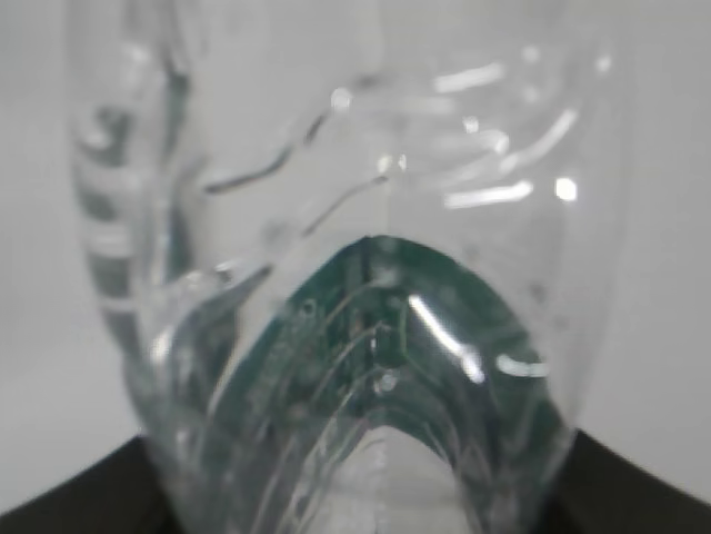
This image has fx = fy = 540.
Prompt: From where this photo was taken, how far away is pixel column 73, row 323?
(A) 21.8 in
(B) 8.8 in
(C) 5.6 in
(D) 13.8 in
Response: (D)

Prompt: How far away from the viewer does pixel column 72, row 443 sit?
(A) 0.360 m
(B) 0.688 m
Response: (A)

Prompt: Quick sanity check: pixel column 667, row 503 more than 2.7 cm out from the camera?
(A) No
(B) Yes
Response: (B)

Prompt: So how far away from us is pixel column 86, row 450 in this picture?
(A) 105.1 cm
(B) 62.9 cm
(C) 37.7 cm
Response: (C)

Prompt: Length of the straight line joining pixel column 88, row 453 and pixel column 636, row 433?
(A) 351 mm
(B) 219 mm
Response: (A)

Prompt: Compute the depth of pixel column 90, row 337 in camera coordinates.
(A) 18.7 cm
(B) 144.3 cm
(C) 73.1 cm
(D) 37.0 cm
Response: (D)

